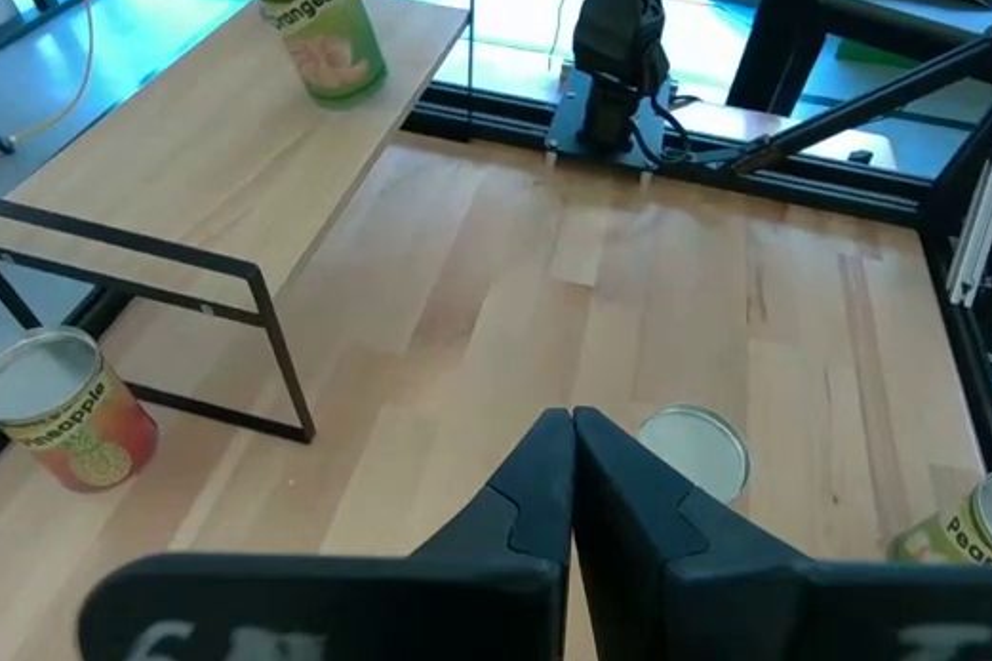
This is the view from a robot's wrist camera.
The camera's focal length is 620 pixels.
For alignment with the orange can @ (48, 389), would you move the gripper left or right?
left
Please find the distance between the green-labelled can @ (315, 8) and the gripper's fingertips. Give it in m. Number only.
0.400
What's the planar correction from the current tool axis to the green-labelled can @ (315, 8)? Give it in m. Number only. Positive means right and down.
-0.139, -0.115
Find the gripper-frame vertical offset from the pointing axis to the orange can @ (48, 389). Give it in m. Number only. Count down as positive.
0.102
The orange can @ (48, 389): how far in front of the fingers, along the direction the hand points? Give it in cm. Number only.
22.6
